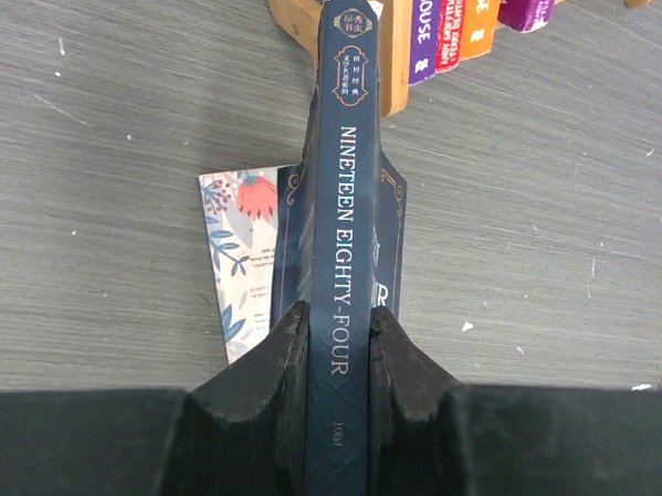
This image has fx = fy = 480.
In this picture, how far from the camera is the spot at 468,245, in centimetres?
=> 41.6
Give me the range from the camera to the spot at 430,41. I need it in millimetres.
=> 248
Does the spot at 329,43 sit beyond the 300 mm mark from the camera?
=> no
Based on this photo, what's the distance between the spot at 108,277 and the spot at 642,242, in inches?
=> 19.7
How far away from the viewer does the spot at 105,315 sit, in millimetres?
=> 327
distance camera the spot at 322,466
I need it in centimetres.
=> 10.9
